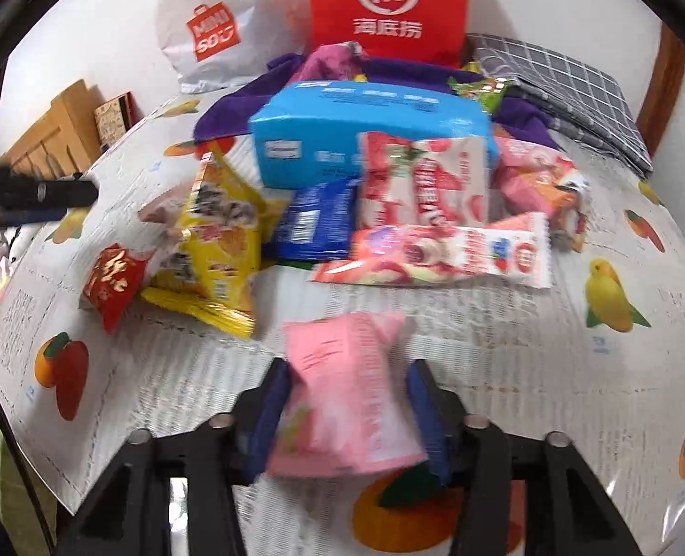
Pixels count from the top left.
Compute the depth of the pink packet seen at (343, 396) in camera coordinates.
The pink packet seen at (343, 396) has a depth from the camera of 9.1 centimeters.

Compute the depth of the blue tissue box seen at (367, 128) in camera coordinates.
The blue tissue box seen at (367, 128) has a depth from the camera of 14.9 centimeters.

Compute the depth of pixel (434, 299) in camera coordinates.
Pixel (434, 299) has a depth from the camera of 13.8 centimeters.

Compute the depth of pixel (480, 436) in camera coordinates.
Pixel (480, 436) has a depth from the camera of 6.3 centimeters.

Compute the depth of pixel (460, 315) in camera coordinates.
Pixel (460, 315) has a depth from the camera of 13.2 centimeters.

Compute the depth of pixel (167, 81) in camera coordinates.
Pixel (167, 81) has a depth from the camera of 49.2 centimeters.

